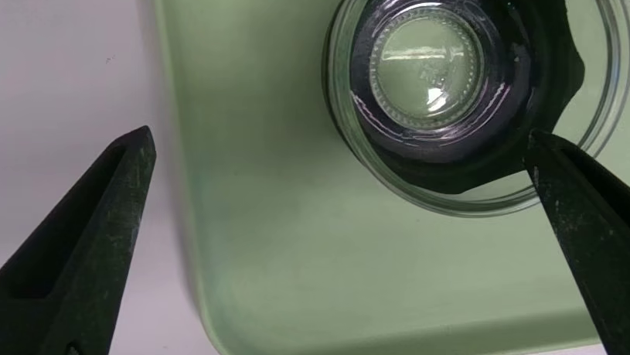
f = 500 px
[request] Give the depth of the jar at (x=478, y=59) relative to the camera.
1) 17 centimeters 2) 12 centimeters
[reply] 1) 17 centimeters
[request] Compute the depth of pixel (x=335, y=165) in camera coordinates.
1) 18 centimeters 2) 33 centimeters
[reply] 1) 18 centimeters
[request] Straight-line distance, pixel (x=321, y=270) to the jar at (x=478, y=59)?
1) 15 centimeters 2) 9 centimeters
[reply] 2) 9 centimeters
[request] From this vantage point, how far off is pixel (x=206, y=34)?
1) 16 centimeters 2) 7 centimeters
[reply] 1) 16 centimeters
[request] How far is pixel (x=321, y=270) from me, looking through this camera?
1) 18 centimeters 2) 35 centimeters
[reply] 1) 18 centimeters
[request] For this image, determine the depth of pixel (x=229, y=137).
1) 27 centimeters 2) 11 centimeters 3) 17 centimeters 4) 41 centimeters
[reply] 3) 17 centimeters
[request] What depth does the camera see pixel (x=416, y=306) at?
1) 19 centimeters 2) 10 centimeters
[reply] 1) 19 centimeters
